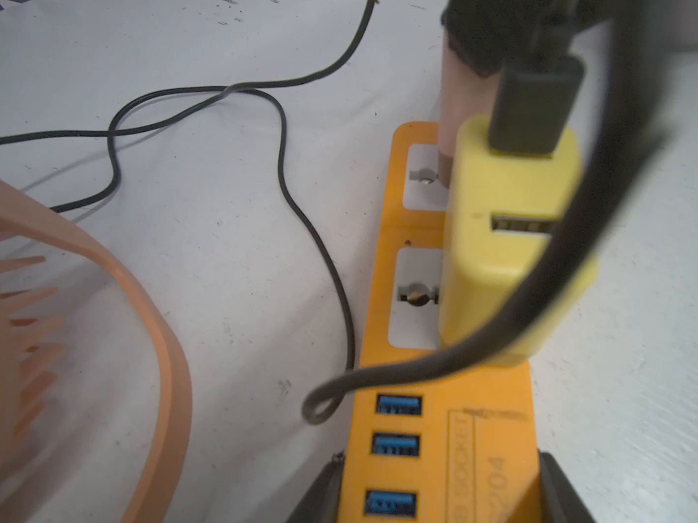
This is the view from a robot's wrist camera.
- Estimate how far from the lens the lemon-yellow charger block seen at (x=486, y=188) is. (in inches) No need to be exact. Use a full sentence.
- Along the camera's viewing axis, the lemon-yellow charger block seen at (x=486, y=188) is 3 inches out.
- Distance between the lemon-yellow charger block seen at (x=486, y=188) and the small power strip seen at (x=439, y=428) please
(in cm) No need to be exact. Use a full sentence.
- Between the lemon-yellow charger block seen at (x=486, y=188) and the small power strip seen at (x=439, y=428), the distance is 6 centimetres.
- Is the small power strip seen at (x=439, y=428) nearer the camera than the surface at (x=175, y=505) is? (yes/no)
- Yes
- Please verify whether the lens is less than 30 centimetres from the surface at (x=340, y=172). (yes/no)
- Yes
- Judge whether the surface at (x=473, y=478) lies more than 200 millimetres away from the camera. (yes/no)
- No
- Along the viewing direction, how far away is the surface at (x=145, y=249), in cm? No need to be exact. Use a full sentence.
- Seen from the camera, the surface at (x=145, y=249) lies at a depth of 17 centimetres.
